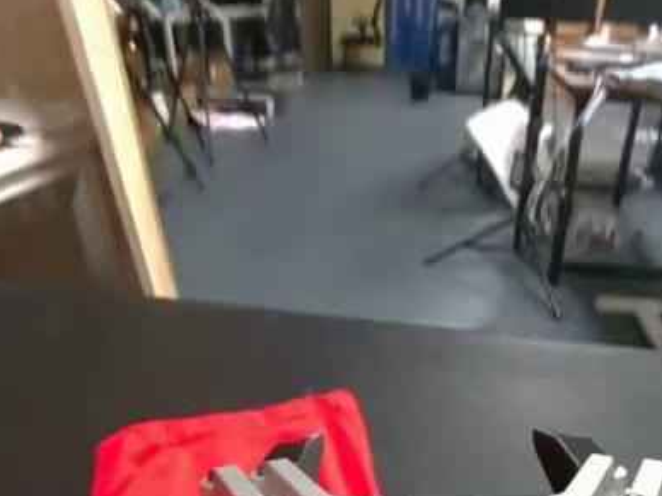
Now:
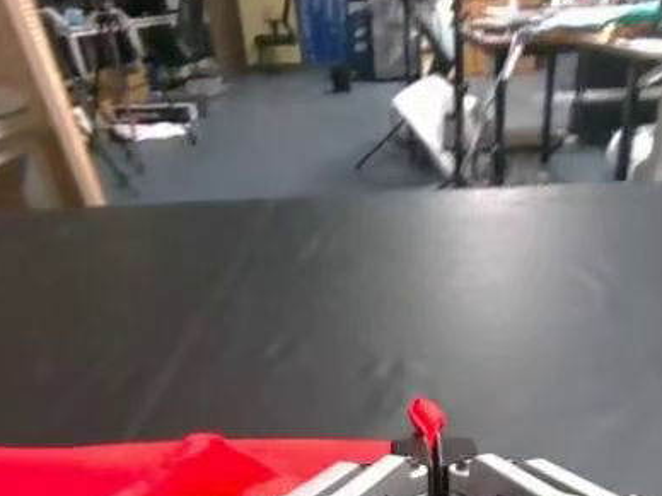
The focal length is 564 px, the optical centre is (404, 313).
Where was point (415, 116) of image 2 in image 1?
[487, 144]
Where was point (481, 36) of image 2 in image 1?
[564, 73]
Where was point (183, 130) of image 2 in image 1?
[257, 123]
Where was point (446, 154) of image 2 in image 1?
[512, 190]
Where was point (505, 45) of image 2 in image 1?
[588, 89]
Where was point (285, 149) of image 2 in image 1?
[353, 156]
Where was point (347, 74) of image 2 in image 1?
[427, 83]
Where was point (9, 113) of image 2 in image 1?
[64, 131]
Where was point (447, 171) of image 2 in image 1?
[513, 205]
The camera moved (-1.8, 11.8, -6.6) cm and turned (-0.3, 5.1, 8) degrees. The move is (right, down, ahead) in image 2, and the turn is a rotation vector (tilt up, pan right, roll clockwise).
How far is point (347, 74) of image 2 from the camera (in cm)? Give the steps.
Match in image 1: (427, 83)
Lens distortion: small
With the camera's turn undone = (427, 83) rotated by (0.3, -5.1, -8) degrees = (344, 81)
Parallax in y = 81 - 74 = 7 px, too small to triangulate
Depth ~ 572.2 cm
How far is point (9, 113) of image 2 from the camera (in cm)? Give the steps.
Match in image 1: (64, 131)
Lens distortion: small
With the camera's turn undone = (64, 131) rotated by (0.3, -5.1, -8) degrees = (-33, 172)
Parallax in y = 172 - 113 = 59 px
Pixels from centre = 172 - 313 = -141 px
Depth = (focal length * move down - pixels from centre * move ahead) / parallax = (564 * 11.8 - (-141) * (-6.6)) / 59 = (6655.2 - 930.6) / 59 = 5724.6 / 59 = 97.0 cm
